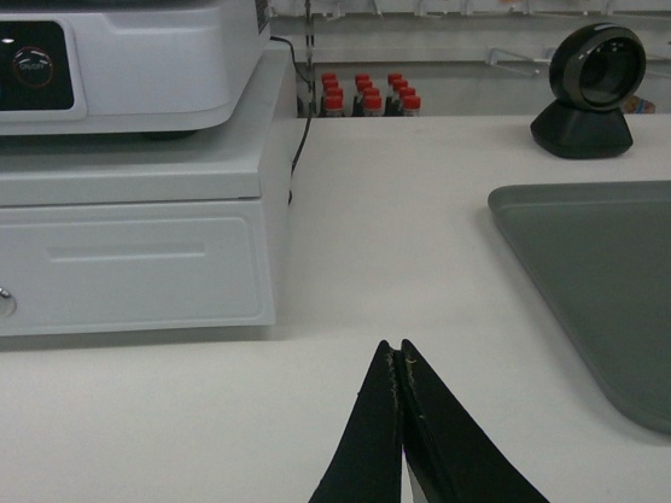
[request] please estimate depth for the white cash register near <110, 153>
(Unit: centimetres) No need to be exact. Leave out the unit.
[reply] 25
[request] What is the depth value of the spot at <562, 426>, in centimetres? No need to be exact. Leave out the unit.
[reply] 24
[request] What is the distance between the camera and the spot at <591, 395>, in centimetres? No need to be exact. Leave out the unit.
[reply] 26
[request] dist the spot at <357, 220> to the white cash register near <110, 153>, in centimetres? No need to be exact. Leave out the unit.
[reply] 22
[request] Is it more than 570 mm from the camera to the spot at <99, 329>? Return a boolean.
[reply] false
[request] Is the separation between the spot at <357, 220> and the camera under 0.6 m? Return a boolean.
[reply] true
